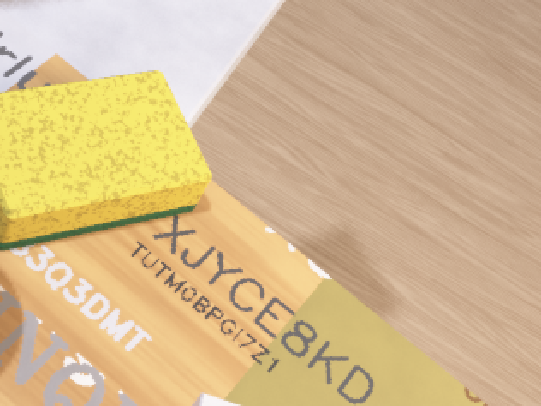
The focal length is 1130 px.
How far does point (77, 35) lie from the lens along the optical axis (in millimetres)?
594

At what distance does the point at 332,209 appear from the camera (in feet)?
5.108

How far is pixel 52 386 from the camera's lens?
0.477 metres

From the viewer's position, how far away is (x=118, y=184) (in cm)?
50.9
